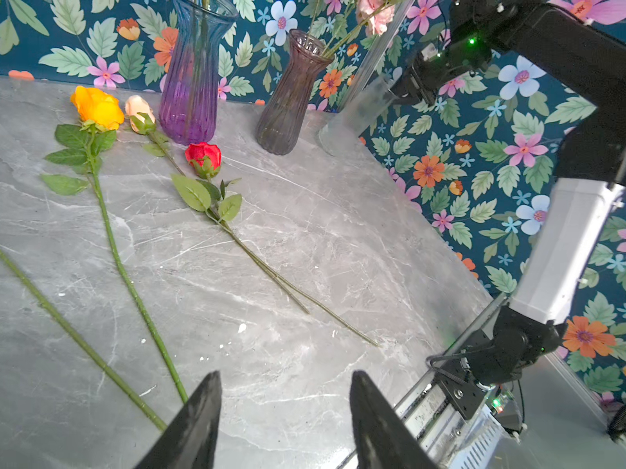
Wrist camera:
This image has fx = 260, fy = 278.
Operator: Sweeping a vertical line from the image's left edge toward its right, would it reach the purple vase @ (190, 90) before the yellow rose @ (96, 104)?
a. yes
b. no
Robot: b
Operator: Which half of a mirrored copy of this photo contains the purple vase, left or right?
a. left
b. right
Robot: b
